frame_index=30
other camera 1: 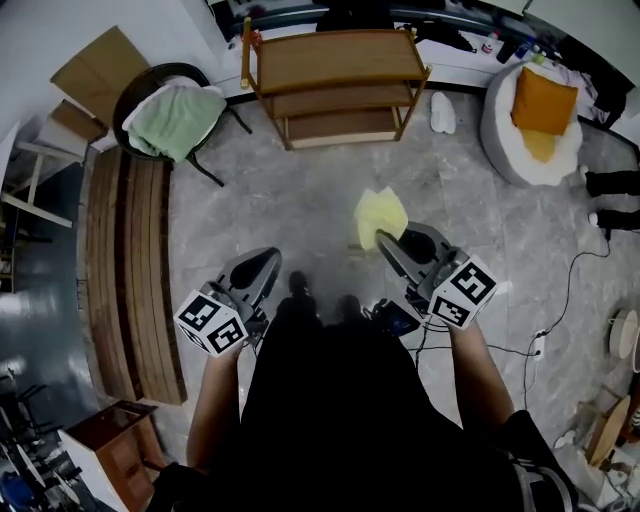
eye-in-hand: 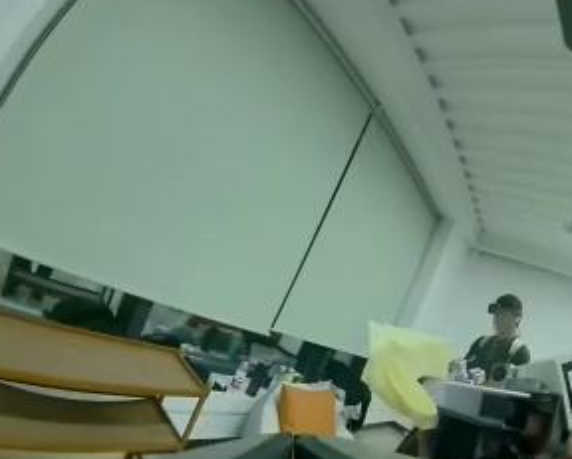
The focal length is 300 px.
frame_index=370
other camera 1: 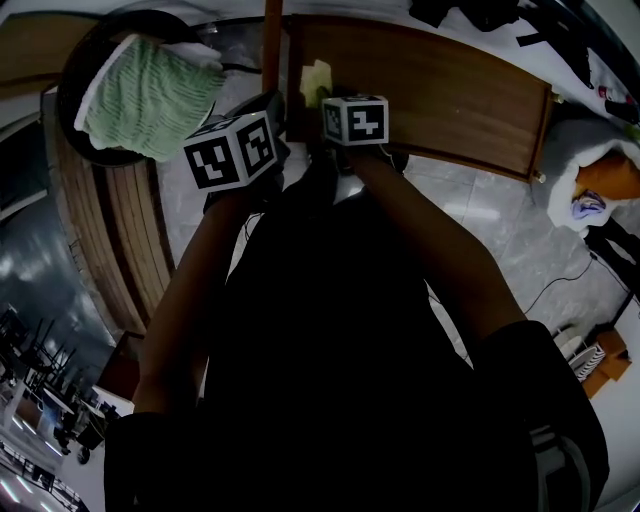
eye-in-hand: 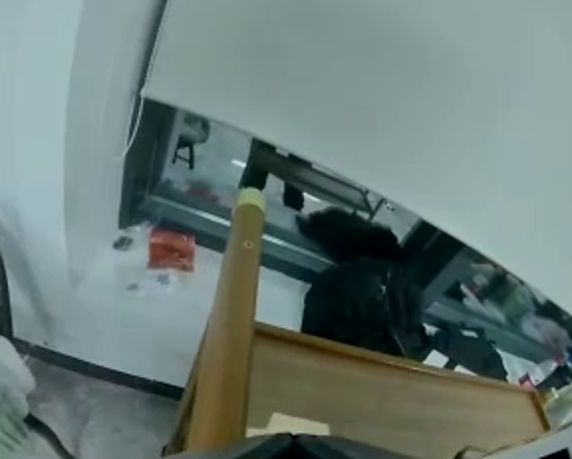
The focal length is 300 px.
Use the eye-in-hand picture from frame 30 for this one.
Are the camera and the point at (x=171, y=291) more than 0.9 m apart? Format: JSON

{"answer": true}

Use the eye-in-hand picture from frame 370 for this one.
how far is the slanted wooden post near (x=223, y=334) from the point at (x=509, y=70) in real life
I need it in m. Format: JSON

{"answer_m": 0.70}

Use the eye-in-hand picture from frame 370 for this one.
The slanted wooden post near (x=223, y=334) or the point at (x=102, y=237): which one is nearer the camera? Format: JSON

{"answer": "slanted wooden post near (x=223, y=334)"}

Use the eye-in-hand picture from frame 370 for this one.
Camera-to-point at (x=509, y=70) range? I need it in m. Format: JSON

{"answer_m": 0.50}

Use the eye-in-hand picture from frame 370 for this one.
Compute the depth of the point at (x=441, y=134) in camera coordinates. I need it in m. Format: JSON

{"answer_m": 0.58}

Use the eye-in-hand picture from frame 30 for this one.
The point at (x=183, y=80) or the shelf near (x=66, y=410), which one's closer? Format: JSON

{"answer": "shelf near (x=66, y=410)"}

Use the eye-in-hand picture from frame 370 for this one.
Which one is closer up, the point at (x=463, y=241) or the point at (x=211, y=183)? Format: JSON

{"answer": "point at (x=463, y=241)"}

